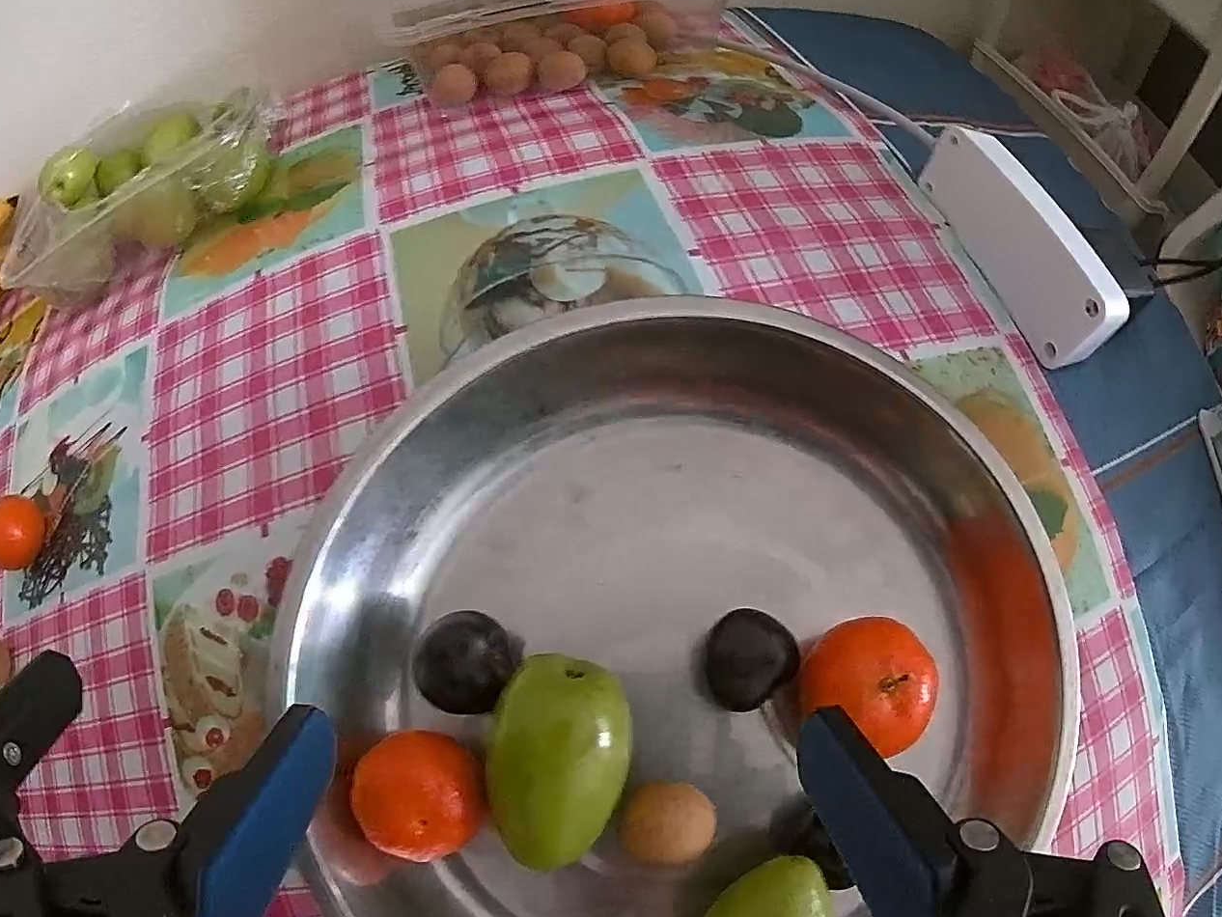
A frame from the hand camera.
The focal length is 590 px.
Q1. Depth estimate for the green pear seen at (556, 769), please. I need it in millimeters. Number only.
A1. 133

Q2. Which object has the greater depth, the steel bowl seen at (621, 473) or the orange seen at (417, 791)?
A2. steel bowl

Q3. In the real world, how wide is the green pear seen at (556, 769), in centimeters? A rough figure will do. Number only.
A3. 3

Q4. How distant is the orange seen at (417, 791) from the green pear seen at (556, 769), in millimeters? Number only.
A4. 37

